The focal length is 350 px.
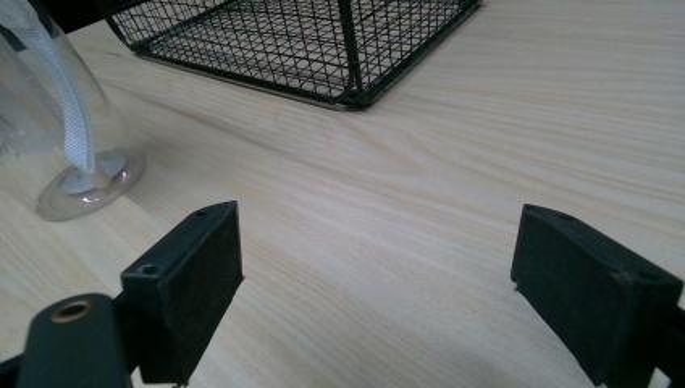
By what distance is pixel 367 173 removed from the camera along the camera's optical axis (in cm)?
18.9

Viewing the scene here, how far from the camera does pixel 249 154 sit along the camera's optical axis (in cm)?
22.0

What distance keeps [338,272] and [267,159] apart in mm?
95

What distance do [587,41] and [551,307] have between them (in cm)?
24.4

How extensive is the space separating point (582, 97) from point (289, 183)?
175 mm

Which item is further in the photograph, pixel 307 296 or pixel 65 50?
pixel 65 50

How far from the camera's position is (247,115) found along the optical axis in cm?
25.5

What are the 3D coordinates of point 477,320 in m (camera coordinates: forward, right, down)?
(0.124, 0.048, 0.045)

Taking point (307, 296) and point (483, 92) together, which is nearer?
point (307, 296)

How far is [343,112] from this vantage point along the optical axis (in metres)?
0.235

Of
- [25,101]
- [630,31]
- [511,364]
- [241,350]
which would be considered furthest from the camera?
[630,31]

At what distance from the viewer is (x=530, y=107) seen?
20.4 centimetres

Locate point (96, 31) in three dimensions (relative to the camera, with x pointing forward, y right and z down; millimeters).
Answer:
(504, -356, -235)

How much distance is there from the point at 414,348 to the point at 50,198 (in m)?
0.237

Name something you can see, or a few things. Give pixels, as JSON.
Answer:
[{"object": "empty black wire basket", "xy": [307, 41]}]

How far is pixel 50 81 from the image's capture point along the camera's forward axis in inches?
7.29

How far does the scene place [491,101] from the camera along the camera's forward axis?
0.215m

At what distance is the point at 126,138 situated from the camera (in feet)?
0.783
